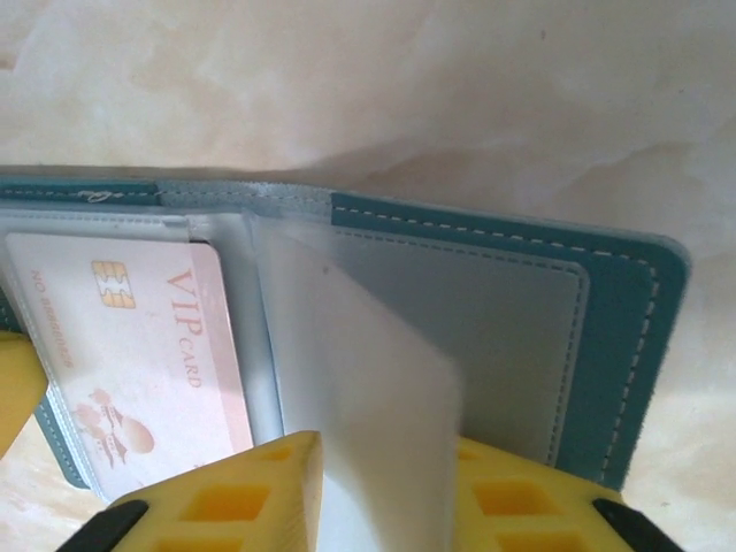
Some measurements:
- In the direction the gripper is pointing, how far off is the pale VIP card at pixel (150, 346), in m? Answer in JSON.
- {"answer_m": 0.021}
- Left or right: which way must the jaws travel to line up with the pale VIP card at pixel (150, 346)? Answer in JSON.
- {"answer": "left"}
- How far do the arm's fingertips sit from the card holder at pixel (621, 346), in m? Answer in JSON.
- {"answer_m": 0.052}
